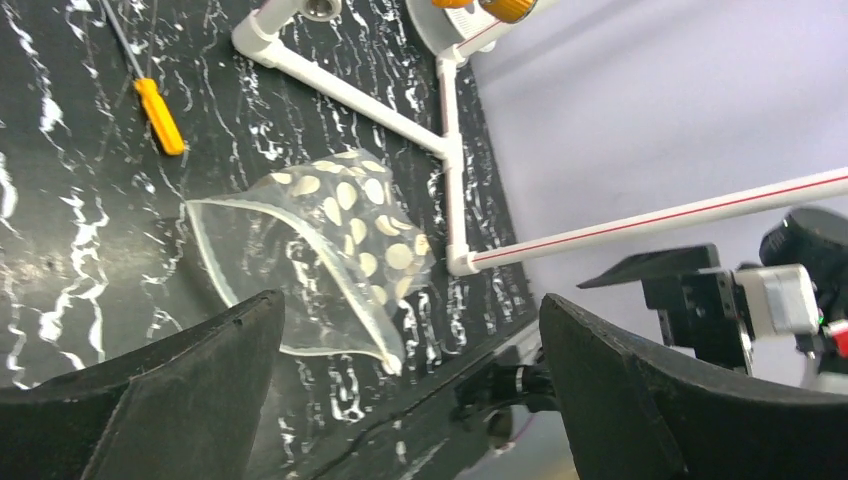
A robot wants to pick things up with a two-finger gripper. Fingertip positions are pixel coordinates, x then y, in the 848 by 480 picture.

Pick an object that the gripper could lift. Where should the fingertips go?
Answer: [[125, 100], [166, 96]]

